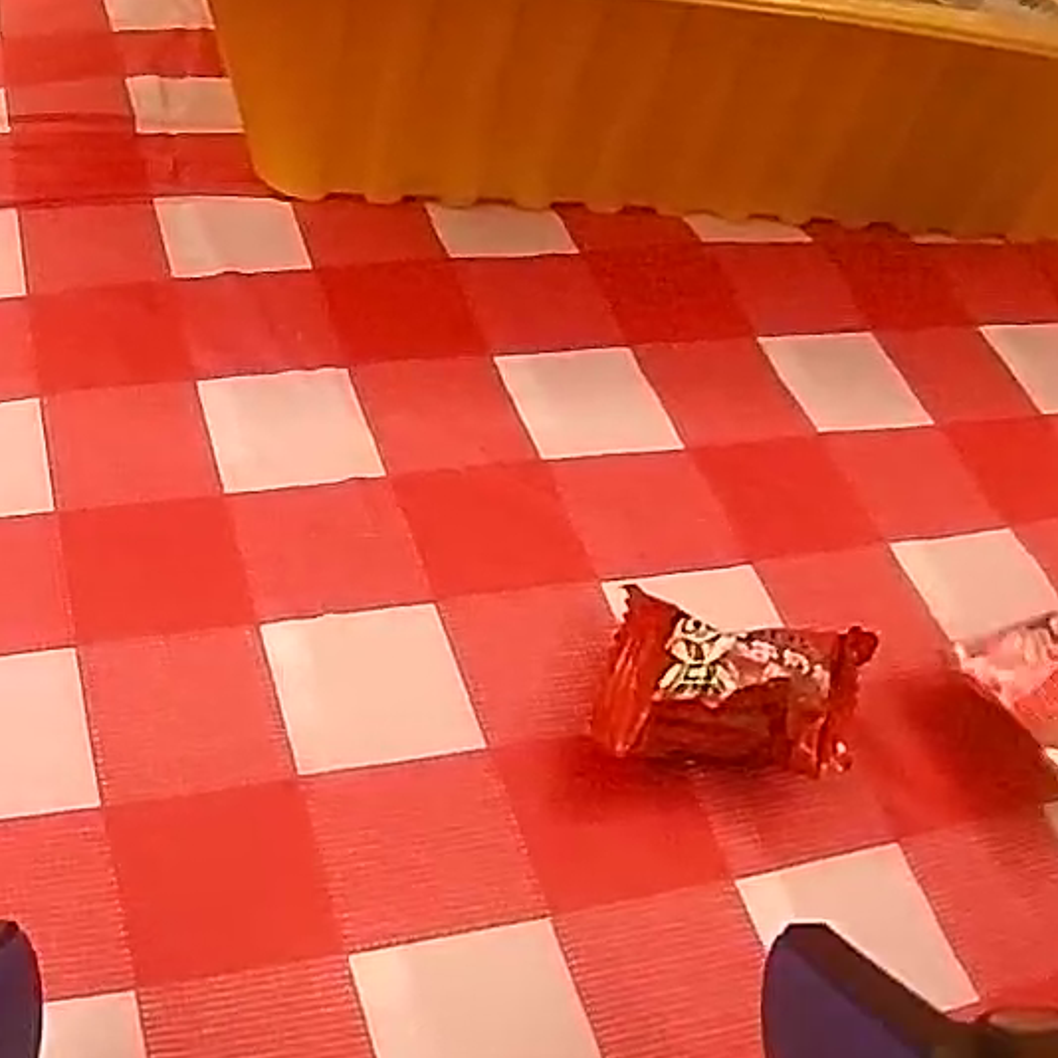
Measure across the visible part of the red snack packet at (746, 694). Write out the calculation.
Actual size ≈ 3.6 cm
Opposite edges: (606, 668), (850, 714)
Size in pixels = √((850 - 606)² + (714 - 668)²) = 248 px
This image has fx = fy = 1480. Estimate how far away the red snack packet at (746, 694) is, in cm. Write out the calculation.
Distance = focal length · actual size / size in pixels = 1480 · 3.6 / 248 = 21.5 cm
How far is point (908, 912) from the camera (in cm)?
19.9
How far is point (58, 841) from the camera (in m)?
0.194
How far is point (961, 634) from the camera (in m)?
0.237
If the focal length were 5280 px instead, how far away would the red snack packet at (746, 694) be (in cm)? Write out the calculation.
Distance = focal length · actual size / size in pixels = 5280 · 3.6 / 248 = 76.6 cm
